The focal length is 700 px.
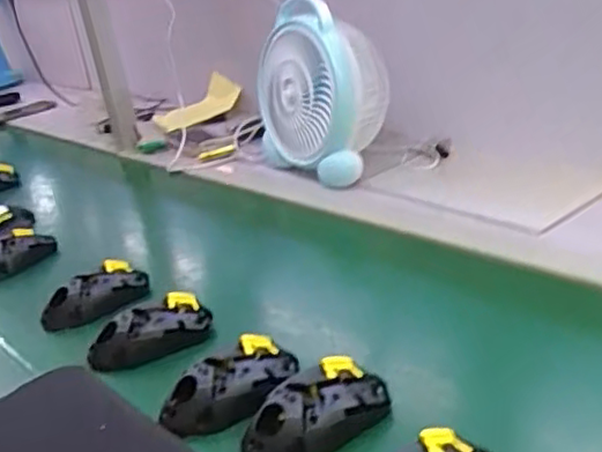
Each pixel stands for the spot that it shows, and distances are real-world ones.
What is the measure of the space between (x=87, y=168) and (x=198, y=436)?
1.024 m

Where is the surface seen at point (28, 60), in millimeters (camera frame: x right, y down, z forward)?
(-799, -486, 2067)

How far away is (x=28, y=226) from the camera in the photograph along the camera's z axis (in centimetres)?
103.5

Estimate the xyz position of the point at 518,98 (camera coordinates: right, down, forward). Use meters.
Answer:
(0.365, -0.213, 1.151)

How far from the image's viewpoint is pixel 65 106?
170.9 centimetres

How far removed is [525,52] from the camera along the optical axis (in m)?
1.096

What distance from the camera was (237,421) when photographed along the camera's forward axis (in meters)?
0.556

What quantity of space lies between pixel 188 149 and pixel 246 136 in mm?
118

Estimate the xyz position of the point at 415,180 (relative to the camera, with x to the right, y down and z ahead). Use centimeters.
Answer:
(17.2, -6.8, 104.0)

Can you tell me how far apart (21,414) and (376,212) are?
1.633ft

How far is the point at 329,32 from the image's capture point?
38.92 inches

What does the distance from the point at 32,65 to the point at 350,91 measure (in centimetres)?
143.2

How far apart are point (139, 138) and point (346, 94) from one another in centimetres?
51.0

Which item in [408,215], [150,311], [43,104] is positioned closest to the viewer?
[150,311]

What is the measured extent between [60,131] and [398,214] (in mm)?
1070

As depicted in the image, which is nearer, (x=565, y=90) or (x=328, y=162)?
(x=328, y=162)

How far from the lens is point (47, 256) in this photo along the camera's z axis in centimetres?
92.8

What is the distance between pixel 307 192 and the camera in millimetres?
1032

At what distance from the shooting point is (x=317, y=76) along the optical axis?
97.4cm

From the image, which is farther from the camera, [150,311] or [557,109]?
[557,109]

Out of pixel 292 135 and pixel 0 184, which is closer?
pixel 292 135

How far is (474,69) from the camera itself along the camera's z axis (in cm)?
114.4

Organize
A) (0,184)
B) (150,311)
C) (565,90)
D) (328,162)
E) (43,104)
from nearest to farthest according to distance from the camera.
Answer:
(150,311), (328,162), (565,90), (0,184), (43,104)
